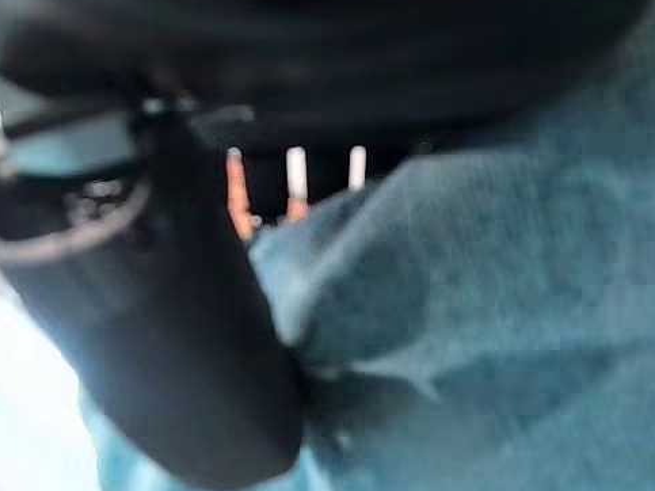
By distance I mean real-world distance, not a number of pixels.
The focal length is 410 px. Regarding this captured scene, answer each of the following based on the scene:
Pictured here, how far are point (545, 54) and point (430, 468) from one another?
76mm

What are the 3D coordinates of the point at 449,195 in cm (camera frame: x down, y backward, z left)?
(-1.0, -8.2, -2.4)

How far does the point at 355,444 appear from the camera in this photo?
3.47 inches

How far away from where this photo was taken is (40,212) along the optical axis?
61 millimetres

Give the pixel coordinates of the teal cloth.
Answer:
(537, 341)

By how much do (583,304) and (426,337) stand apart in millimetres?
29

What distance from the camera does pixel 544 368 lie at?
0.277 ft

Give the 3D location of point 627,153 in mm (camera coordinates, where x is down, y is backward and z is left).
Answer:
(-16, -72, -52)

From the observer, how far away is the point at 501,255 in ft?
0.256

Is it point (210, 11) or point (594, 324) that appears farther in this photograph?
point (594, 324)

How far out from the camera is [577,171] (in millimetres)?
75

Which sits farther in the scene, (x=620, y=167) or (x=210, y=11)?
(x=620, y=167)

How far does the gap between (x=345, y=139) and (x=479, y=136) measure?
28 millimetres

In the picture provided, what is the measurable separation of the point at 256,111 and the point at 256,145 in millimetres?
19

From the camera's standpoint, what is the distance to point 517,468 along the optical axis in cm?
8.5

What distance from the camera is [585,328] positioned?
0.080m

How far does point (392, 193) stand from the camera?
87 millimetres
